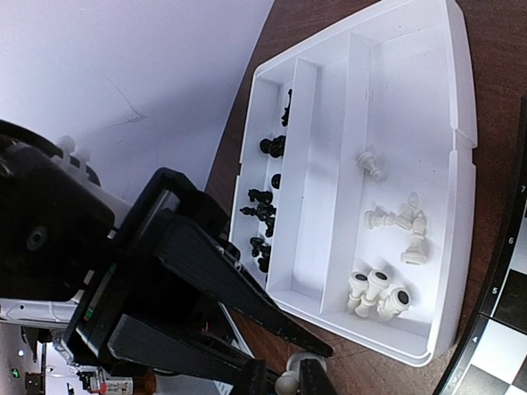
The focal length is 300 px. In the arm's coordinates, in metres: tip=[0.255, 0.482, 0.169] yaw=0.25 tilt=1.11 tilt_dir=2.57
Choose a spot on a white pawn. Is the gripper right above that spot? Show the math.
White pawn: pixel (414, 256)
Going straight down, the gripper lands at: (433, 333)
Offset right in the picture: about -0.020 m
Offset up in the picture: about 0.051 m
Picture right, in the arm's axes = (cos(yaw), sin(yaw)) = (cos(0.25), sin(0.25)) = (0.969, 0.247)
Picture up, in the arm's axes = (-sin(yaw), cos(yaw)) = (-0.247, 0.969)
Move = offset right * picture right + offset up * picture up = -0.020 * (0.969, 0.247) + 0.051 * (-0.247, 0.969) = (-0.032, 0.044) m
Target = tip + move = (0.255, 0.482) + (-0.032, 0.044) = (0.223, 0.526) m
Distance to move = sqrt((-0.032)^2 + 0.044^2) = 0.054 m
Lined up (within 0.02 m)? 0.054 >= 0.02, so no
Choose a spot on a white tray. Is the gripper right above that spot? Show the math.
White tray: pixel (381, 82)
Going straight down, the gripper lands at: (433, 333)
Offset right in the picture: about -0.027 m
Offset up in the picture: about 0.212 m
Picture right, in the arm's axes = (cos(yaw), sin(yaw)) = (cos(0.25), sin(0.25)) = (0.969, 0.247)
Picture up, in the arm's axes = (-sin(yaw), cos(yaw)) = (-0.247, 0.969)
Move = offset right * picture right + offset up * picture up = -0.027 * (0.969, 0.247) + 0.212 * (-0.247, 0.969) = (-0.079, 0.199) m
Target = tip + move = (0.255, 0.482) + (-0.079, 0.199) = (0.176, 0.681) m
Distance to move = sqrt((-0.079)^2 + 0.199^2) = 0.214 m
Lined up (within 0.02 m)? 0.214 >= 0.02, so no
